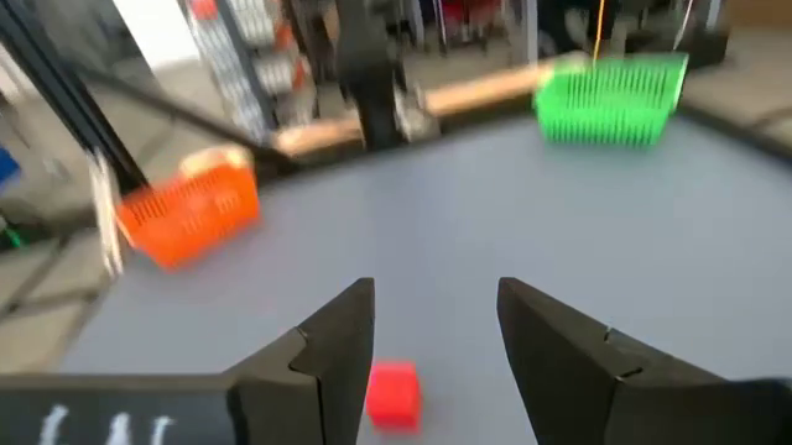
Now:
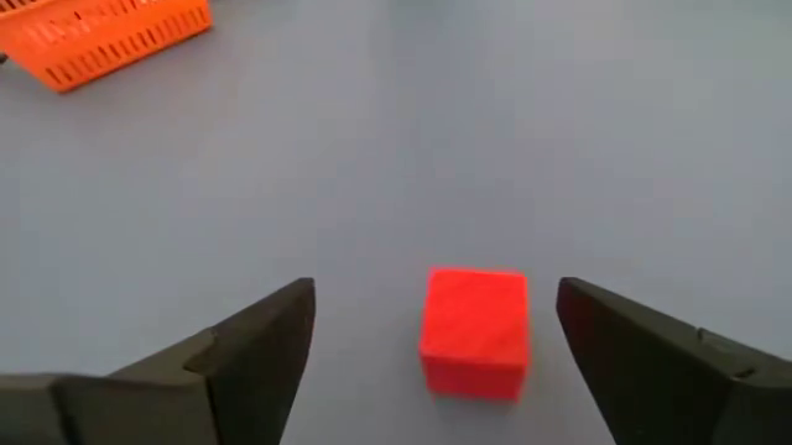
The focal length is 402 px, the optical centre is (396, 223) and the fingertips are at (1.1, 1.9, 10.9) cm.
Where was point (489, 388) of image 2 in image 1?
[400, 426]
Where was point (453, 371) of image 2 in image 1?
[382, 417]
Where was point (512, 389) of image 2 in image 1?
[412, 428]
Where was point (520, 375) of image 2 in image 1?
[414, 419]
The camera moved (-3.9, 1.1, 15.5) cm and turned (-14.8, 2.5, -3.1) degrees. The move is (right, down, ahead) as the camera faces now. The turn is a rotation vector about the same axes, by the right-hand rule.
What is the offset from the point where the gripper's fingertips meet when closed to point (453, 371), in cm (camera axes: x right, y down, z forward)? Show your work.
Match in image 1: (382, 417)
Lens distortion: small
Without the rotation = (382, 417) rotated by (14.8, -2.5, 3.1) degrees = (359, 300)
Parallax in x = 359 - 453 = -94 px
Pixels from centre = 359 - 396 = -37 px
Depth = (focal length * move right - pixels from centre * move ahead) / parallax = (402 * (-3.9) - (-37) * 15.5) / (-94) = (-1567.8 - (-573.5)) / (-94) = -994.3 / (-94) = 10.6 cm
Right of the camera = (x - centre x) * depth / focal length = (453 - 396) * 10.6 / 402 = 1.5 cm
Down from the camera = (y - centre y) * depth / focal length = (371 - 223) * 10.6 / 402 = 3.9 cm
From the fingertips = (right, down, depth) - fingertips = (1.5, 3.9, 10.6) - (1.1, 1.9, 10.9) = (0.4, 2.0, -0.3) cm
Between the fingers? no
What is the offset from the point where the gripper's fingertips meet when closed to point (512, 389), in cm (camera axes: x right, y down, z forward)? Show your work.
Match in image 1: (412, 428)
Lens distortion: small
Without the rotation = (412, 428) rotated by (14.8, -2.5, 3.1) degrees = (386, 310)
Parallax in x = 386 - 512 = -126 px
Pixels from centre = 386 - 396 = -10 px
Depth = (focal length * move right - pixels from centre * move ahead) / parallax = (402 * (-3.9) - (-10) * 15.5) / (-126) = (-1567.8 - (-155)) / (-126) = -1412.8 / (-126) = 11.2 cm
Right of the camera = (x - centre x) * depth / focal length = (512 - 396) * 11.2 / 402 = 3.2 cm
Down from the camera = (y - centre y) * depth / focal length = (389 - 223) * 11.2 / 402 = 4.6 cm
From the fingertips = (right, down, depth) - fingertips = (3.2, 4.6, 11.2) - (1.1, 1.9, 10.9) = (2.1, 2.7, 0.3) cm
Between the fingers? no
